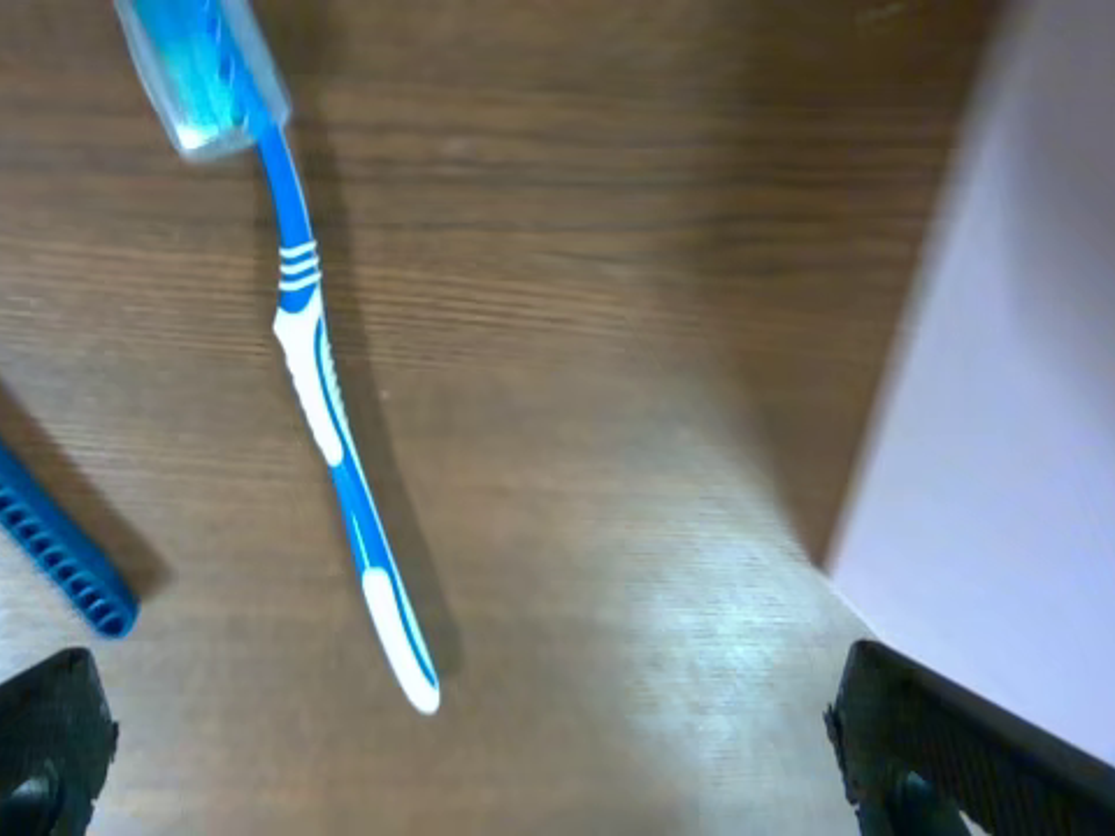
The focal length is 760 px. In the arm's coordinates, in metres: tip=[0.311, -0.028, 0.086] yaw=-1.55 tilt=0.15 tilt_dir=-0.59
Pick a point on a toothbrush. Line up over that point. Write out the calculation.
Toothbrush: pixel (193, 42)
Where the gripper would land: (441, 424)
Gap right in the image ≈ -0.047 m
Gap up in the image ≈ 0.084 m
Image right, in the arm's axes = (cos(yaw), sin(yaw)) = (cos(-1.55), sin(-1.55)) = (0.021, -1.000)
Image up, in the arm's axes = (-sin(yaw), cos(yaw)) = (1.000, 0.021)
Move = gap right * image right + gap up * image up = -0.047 * (0.021, -1.000) + 0.084 * (1.000, 0.021) = (0.083, 0.049) m
Goal = tip + move = (0.311, -0.028) + (0.083, 0.049) = (0.394, 0.021) m
Distance to move = sqrt(0.083^2 + 0.049^2) = 0.096 m
Lined up already (within 0.02 m)? 0.096 >= 0.02, so no
